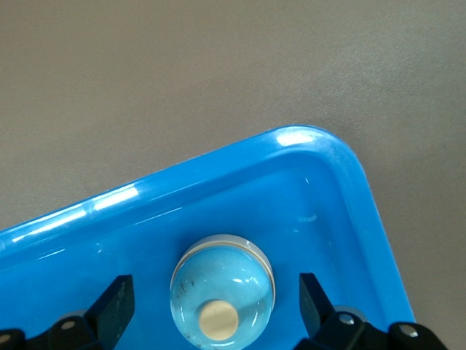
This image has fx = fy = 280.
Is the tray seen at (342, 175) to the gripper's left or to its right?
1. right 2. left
1. right
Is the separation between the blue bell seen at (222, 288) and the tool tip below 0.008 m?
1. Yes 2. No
2. No
